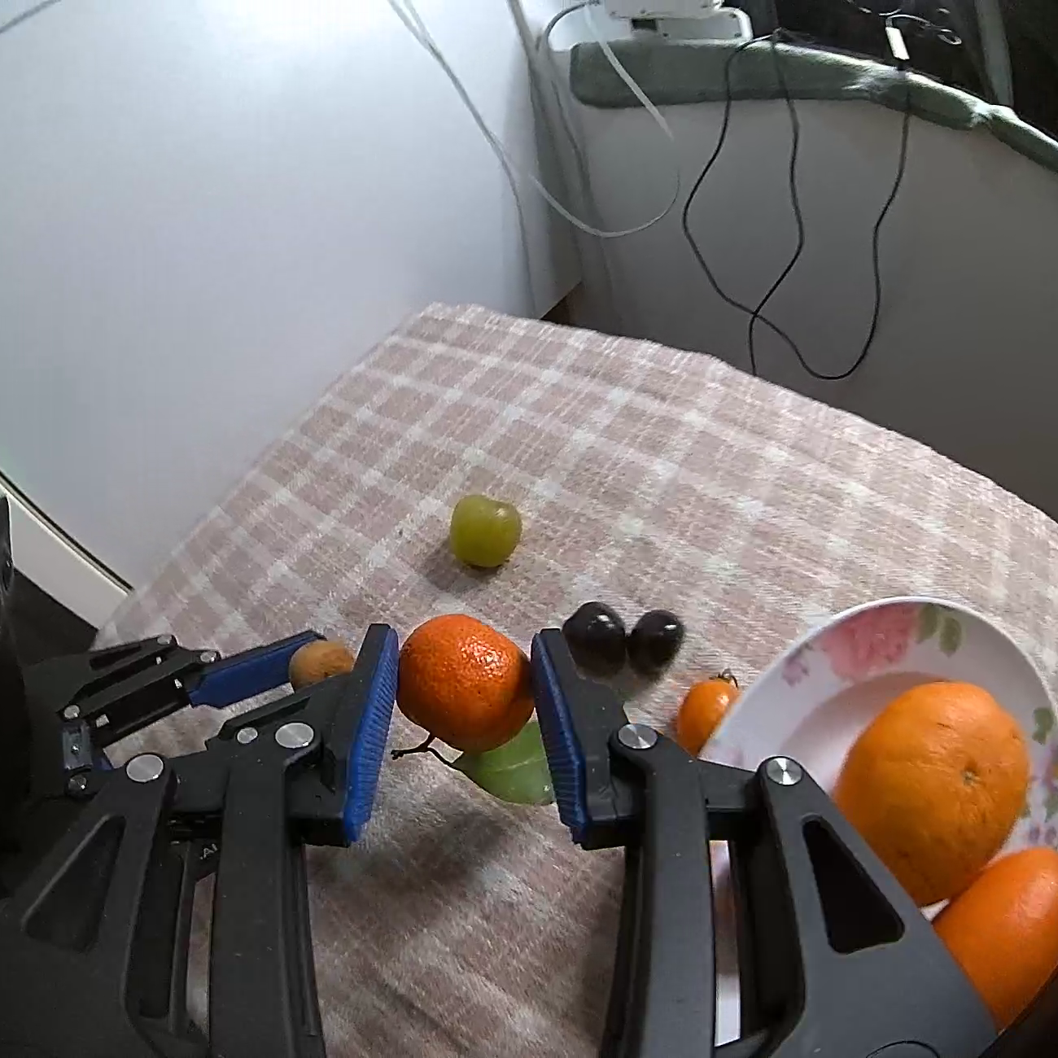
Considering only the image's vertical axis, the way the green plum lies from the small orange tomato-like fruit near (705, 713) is up.
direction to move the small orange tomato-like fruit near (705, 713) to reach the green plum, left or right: left
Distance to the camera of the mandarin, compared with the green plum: closer.
